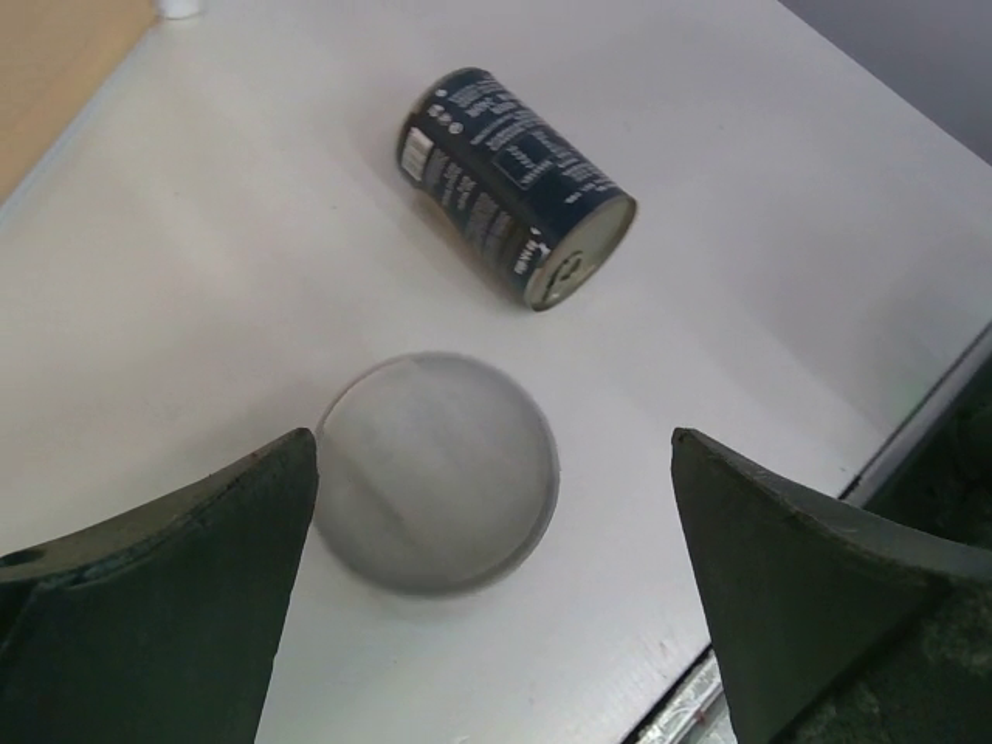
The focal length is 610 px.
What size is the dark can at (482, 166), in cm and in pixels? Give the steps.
True size ~ 12.2 cm
Opposite edges: (415, 107), (597, 266)
Apparent size = sqrt((597 - 415)**2 + (266 - 107)**2) = 242 px
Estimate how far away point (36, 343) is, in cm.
27.2
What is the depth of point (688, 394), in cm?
32.2
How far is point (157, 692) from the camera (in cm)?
8.1
